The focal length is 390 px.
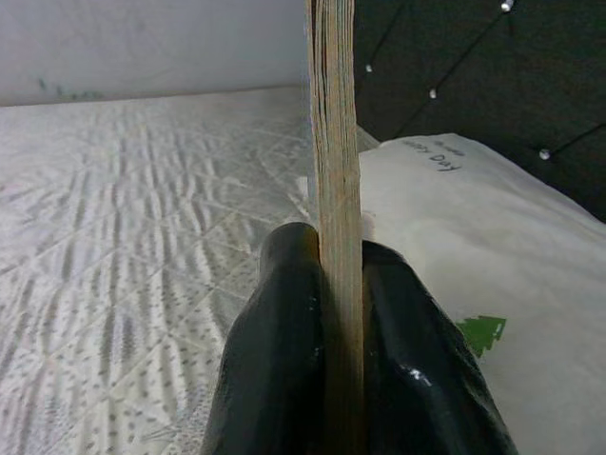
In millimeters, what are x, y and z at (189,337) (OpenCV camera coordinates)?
(-149, 144, 505)

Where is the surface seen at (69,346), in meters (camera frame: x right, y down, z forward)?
(-0.295, 0.151, 0.486)

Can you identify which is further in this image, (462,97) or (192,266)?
(462,97)

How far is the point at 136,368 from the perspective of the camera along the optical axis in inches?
18.30

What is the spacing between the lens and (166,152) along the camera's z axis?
94.2 cm

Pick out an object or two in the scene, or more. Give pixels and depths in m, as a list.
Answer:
- book (334, 190): 0.079 m

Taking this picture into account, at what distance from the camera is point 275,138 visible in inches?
40.72

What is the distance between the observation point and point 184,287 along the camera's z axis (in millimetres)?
576

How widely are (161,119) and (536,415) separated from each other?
43.36 inches

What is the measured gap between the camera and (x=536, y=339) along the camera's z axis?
36.3 cm

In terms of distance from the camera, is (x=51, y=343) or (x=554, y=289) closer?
(x=554, y=289)

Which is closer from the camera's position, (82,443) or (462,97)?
(82,443)

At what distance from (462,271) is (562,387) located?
141 millimetres

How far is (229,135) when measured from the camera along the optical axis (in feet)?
3.395

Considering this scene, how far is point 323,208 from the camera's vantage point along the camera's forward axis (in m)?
0.080

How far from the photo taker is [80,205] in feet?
2.445

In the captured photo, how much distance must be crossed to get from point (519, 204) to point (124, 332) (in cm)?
53.4

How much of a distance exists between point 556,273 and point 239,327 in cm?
43.2
